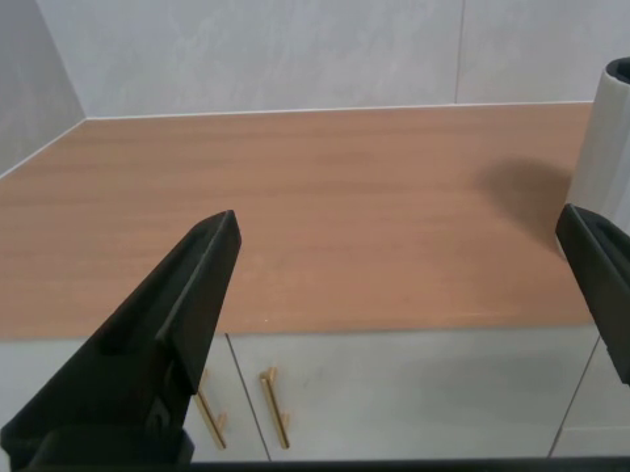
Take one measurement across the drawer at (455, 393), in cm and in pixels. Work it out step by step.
Physical size ≈ 39.8 cm
Edge pixels: (251, 399), (574, 391)
Size in the image = √((574 − 251)² + (399 − 391)²) = 323 px
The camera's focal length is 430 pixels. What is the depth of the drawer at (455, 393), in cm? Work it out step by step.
Depth = focal length × physical size / size in the image = 430 × 39.8 / 323 = 53.0 cm
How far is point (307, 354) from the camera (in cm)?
45.4
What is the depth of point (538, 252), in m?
0.503
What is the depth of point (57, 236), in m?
0.552
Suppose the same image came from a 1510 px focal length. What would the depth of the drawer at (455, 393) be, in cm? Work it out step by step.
Depth = focal length × physical size / size in the image = 1510 × 39.8 / 323 = 186.1 cm
